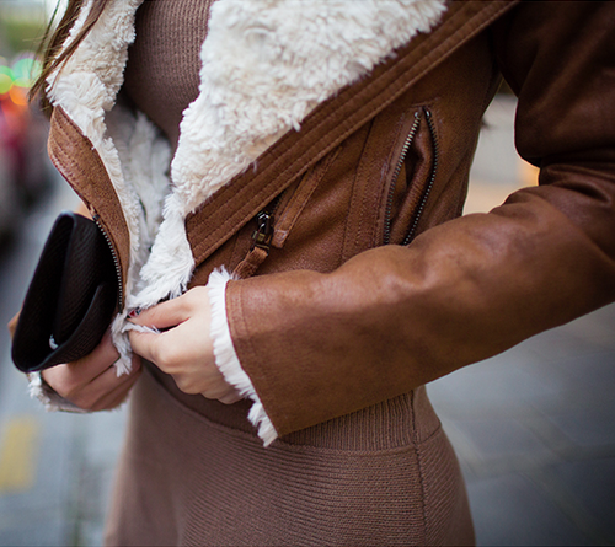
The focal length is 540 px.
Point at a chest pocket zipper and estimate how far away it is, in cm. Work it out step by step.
Position in the image: (399, 171)
Opposite edges: (401, 243), (428, 110)
Apparent span = sqrt((428 - 401)^2 + (243 - 110)^2) = 136 px
Actual span: about 10.9 cm
Distance from the camera = focal length * actual span / apparent span = 540 * 10.9 / 136 = 43.3 cm
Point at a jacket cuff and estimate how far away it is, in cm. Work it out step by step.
Position in the image: (231, 357)
Opposite edges: (209, 275), (265, 445)
Apparent span = sqrt((265 - 209)^2 + (445 - 275)^2) = 179 px
Actual span: about 13.6 cm
Distance from the camera = focal length * actual span / apparent span = 540 * 13.6 / 179 = 41.0 cm
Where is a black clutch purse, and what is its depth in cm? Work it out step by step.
Position in the image: (67, 296)
Opposite edges: (42, 369), (92, 221)
Apparent span = sqrt((92 - 42)^2 + (369 - 221)^2) = 156 px
Actual span: about 13.2 cm
Distance from the camera = focal length * actual span / apparent span = 540 * 13.2 / 156 = 45.7 cm
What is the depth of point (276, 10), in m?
0.395
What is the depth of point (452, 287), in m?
0.378
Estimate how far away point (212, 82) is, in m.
0.417
